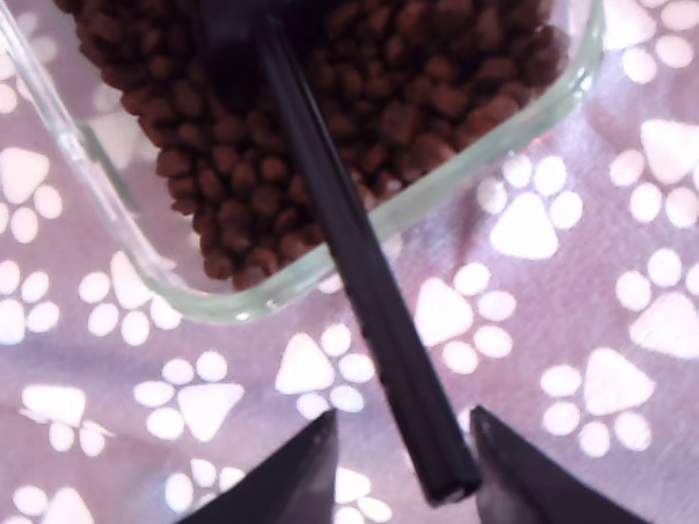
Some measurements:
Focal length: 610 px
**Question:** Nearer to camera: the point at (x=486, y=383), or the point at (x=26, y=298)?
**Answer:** the point at (x=486, y=383)

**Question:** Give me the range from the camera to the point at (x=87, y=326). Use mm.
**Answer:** 207 mm

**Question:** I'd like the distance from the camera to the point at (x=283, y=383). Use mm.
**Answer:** 191 mm

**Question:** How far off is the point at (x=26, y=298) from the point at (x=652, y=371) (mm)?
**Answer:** 201 mm

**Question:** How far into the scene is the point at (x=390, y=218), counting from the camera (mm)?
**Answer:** 131 mm

